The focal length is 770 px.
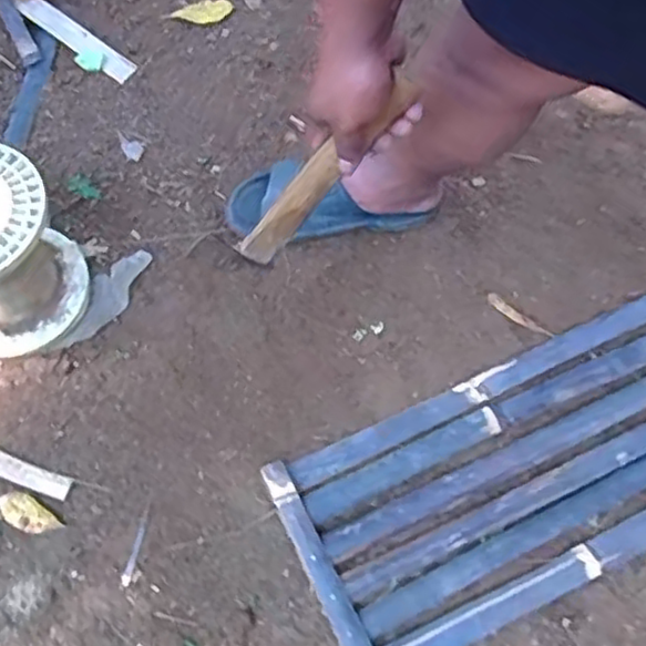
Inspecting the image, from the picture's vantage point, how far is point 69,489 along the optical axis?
2.980ft

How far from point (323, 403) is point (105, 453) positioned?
0.273 m

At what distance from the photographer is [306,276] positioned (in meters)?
1.054

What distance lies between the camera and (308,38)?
1.228 metres

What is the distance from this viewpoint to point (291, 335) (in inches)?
39.69

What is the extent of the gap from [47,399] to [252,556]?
1.081ft

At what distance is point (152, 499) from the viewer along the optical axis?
0.898 meters

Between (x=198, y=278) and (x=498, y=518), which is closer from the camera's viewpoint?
(x=498, y=518)

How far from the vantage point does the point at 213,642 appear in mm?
840

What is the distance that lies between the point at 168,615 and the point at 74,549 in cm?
13.5

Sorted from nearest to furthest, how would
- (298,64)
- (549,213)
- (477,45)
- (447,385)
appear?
(477,45)
(447,385)
(549,213)
(298,64)

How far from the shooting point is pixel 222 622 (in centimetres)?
84.9

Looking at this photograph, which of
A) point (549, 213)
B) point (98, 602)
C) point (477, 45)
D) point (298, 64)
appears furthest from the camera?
point (298, 64)

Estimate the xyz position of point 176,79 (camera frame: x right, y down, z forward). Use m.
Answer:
(-0.226, -0.375, 1.184)

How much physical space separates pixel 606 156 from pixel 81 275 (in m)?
0.767

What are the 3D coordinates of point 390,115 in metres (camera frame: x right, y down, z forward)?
(0.056, -0.173, 0.650)

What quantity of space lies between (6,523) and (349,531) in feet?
1.333

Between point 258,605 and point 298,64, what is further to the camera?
point 298,64

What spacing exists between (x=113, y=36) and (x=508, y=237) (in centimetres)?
67.9

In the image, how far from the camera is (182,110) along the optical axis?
1165 mm

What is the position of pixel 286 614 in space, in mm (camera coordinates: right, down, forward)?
(-41, 324, 851)

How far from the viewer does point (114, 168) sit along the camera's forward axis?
1.125 meters
